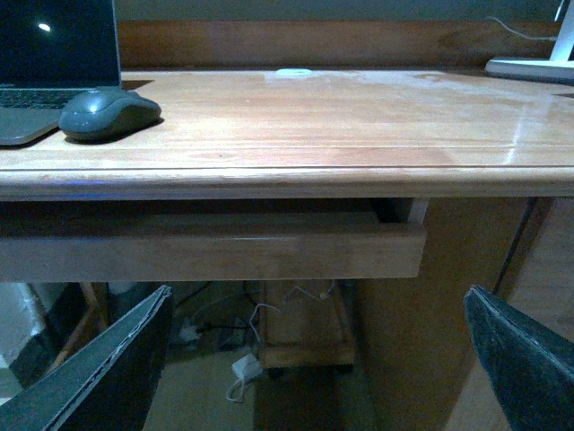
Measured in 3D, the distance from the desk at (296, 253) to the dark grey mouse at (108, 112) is 8 in.
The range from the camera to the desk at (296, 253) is 12 in.
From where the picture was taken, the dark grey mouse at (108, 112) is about 12 in away.
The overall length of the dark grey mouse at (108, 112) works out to 4 in.
